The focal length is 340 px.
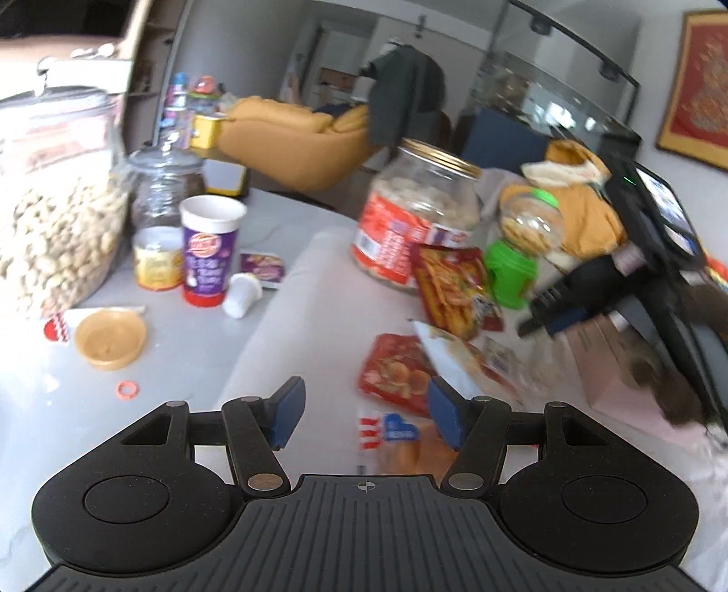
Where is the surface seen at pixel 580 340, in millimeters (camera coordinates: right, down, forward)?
(252, 47, 340)

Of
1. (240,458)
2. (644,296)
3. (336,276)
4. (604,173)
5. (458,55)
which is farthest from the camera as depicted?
(458,55)

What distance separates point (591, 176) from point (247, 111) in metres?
1.466

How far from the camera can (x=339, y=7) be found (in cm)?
372.7

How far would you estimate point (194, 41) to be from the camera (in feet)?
6.418

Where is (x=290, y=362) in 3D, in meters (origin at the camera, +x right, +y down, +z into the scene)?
(-0.047, 0.039, 0.207)

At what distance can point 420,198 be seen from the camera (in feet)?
0.992

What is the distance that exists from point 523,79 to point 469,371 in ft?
5.931

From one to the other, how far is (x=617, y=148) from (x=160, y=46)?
9.678ft

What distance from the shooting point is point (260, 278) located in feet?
1.554

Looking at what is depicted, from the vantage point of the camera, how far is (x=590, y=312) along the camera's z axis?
227 mm

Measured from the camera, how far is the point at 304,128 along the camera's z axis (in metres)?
1.303

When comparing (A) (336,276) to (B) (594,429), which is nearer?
(B) (594,429)

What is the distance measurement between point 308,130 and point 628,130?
5.752 ft

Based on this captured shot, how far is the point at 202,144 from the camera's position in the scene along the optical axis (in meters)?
2.546

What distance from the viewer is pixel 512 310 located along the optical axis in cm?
39.3

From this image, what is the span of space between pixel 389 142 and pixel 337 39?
466.3 centimetres

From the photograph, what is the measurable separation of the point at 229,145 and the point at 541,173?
4.458 ft

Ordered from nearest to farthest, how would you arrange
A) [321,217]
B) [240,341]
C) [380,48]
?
1. [240,341]
2. [321,217]
3. [380,48]

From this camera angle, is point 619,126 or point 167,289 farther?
point 619,126

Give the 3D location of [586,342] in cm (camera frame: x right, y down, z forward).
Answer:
(25.0, 4.7, 32.4)

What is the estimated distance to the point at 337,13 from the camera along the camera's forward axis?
12.674ft
